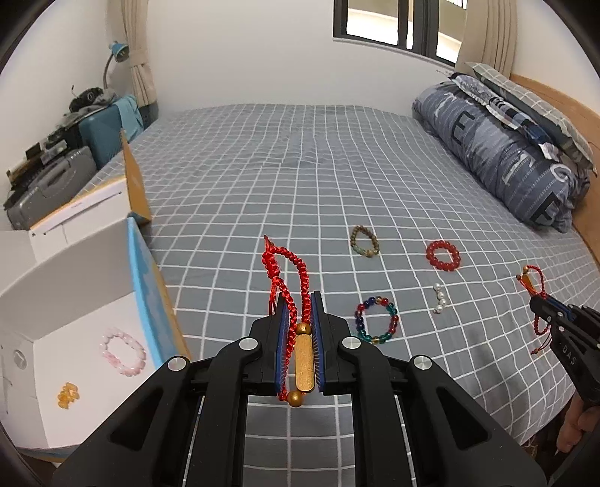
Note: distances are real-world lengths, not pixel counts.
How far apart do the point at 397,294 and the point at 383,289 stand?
0.072 feet

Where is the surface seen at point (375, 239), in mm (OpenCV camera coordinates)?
(132, -11, 379)

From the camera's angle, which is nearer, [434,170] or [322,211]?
[322,211]

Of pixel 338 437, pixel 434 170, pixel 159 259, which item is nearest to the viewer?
pixel 338 437

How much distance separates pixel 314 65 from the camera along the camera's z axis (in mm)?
872

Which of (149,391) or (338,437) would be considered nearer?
(149,391)

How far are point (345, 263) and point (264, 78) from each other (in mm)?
1061

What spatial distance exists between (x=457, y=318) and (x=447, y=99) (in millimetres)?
998

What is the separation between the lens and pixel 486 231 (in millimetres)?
420

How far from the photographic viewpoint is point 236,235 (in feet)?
1.262

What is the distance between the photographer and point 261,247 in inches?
14.42

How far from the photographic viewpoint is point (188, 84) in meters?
0.900

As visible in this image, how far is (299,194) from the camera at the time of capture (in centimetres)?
49.8

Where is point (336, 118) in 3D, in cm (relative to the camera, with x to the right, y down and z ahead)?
(17.1, -57.8, 92.0)

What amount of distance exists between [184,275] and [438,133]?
1141mm

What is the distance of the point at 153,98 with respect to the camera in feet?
2.847

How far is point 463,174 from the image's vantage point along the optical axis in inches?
27.17
